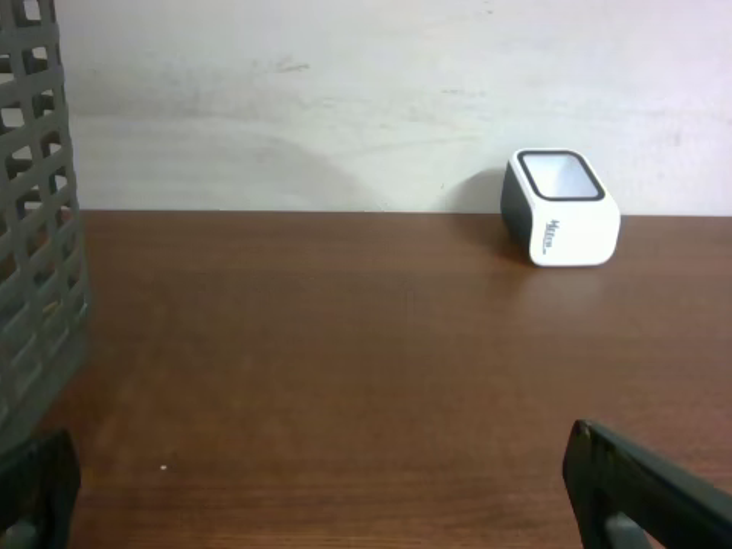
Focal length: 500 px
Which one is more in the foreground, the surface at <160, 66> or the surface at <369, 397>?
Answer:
The surface at <369, 397>
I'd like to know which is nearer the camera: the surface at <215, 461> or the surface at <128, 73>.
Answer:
The surface at <215, 461>
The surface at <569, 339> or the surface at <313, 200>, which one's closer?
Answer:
The surface at <569, 339>
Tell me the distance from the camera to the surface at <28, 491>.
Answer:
Approximately 0.077 metres
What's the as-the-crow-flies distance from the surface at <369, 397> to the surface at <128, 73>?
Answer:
Approximately 0.448 metres
